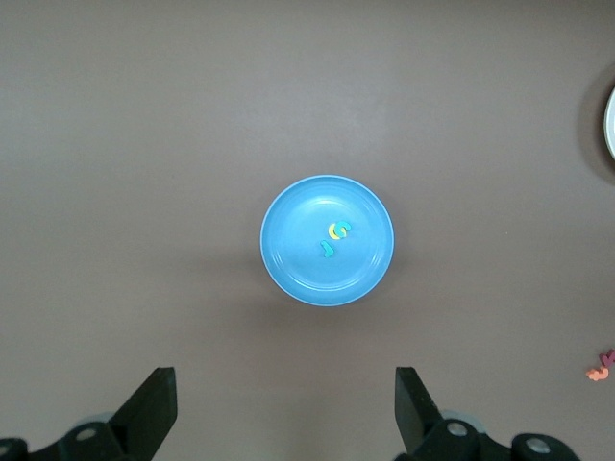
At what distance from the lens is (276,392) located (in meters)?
0.61

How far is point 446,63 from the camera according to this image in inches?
20.98

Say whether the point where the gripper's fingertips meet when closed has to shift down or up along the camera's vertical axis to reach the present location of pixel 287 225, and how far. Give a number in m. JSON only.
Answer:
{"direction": "up", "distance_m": 0.077}

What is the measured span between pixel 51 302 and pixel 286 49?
53.9 cm

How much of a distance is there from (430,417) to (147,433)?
0.09m

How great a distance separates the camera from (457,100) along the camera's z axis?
540 millimetres

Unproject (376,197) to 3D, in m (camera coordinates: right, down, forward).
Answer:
(0.095, -0.054, 0.541)

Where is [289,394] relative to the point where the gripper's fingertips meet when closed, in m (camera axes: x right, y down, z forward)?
(-0.024, 0.201, 0.447)

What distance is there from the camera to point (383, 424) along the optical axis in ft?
2.03

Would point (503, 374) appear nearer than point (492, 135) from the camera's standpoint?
No

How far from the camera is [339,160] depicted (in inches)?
21.94

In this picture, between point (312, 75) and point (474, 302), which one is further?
point (474, 302)

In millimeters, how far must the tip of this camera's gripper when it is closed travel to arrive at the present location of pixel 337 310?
434

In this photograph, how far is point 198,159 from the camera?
0.56m

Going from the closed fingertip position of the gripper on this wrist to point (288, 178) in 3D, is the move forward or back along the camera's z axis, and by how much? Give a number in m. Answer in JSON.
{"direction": "forward", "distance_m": 0.398}

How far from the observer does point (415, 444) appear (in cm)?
12.1

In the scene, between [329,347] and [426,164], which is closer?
[426,164]

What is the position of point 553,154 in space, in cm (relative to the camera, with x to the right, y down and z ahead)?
(36.2, -12.0, 55.1)

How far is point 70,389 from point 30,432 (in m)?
0.11

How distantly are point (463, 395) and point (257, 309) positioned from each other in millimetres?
367

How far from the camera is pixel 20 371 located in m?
0.61

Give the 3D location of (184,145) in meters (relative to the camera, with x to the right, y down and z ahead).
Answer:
(-0.189, -0.133, 0.555)

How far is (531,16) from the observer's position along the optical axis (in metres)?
0.52

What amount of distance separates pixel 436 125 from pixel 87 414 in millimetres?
733

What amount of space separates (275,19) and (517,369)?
0.66 meters
